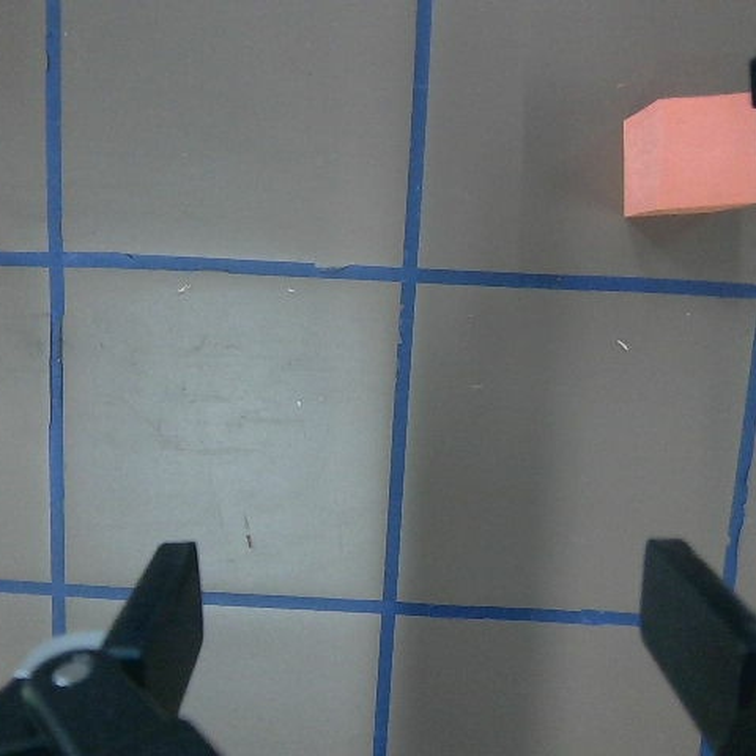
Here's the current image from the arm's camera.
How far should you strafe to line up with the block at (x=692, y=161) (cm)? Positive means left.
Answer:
-17
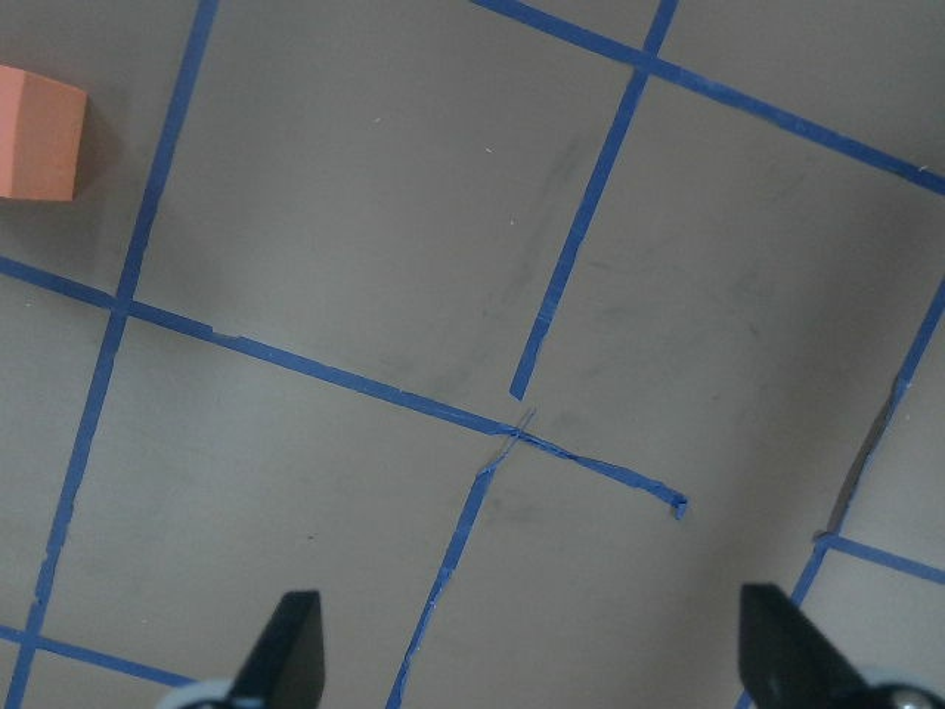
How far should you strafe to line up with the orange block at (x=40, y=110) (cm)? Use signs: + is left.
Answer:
24
